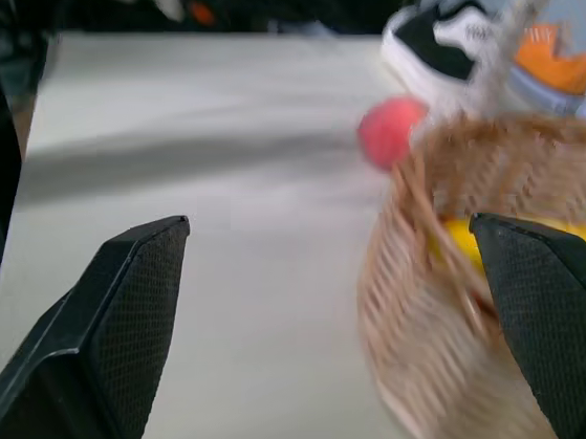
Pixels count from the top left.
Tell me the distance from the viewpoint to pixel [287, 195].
33.9 centimetres.

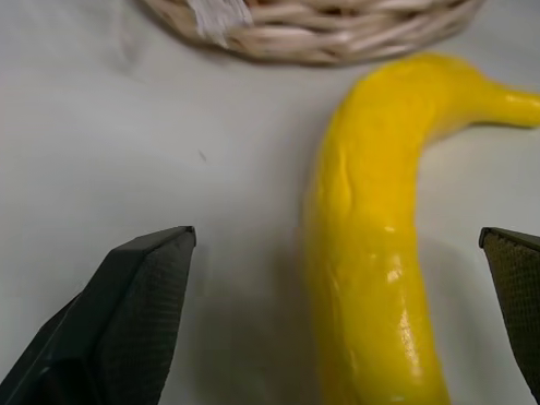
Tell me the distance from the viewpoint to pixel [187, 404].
9.8 centimetres.

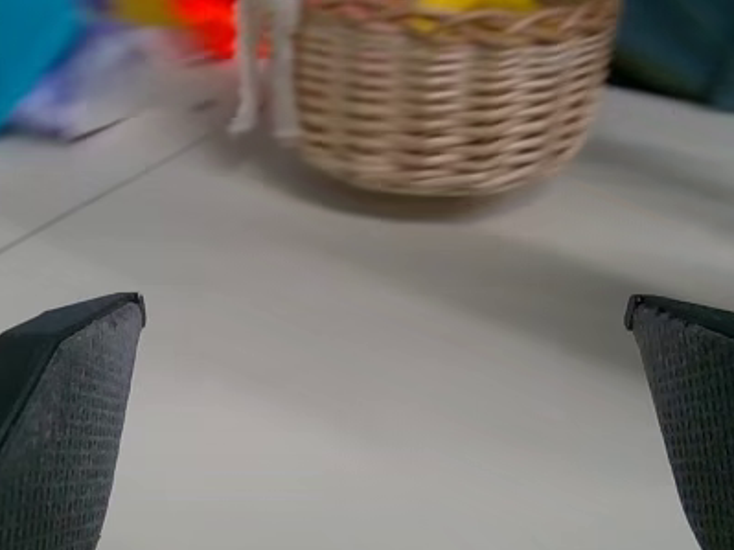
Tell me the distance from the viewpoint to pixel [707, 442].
8.6 centimetres.

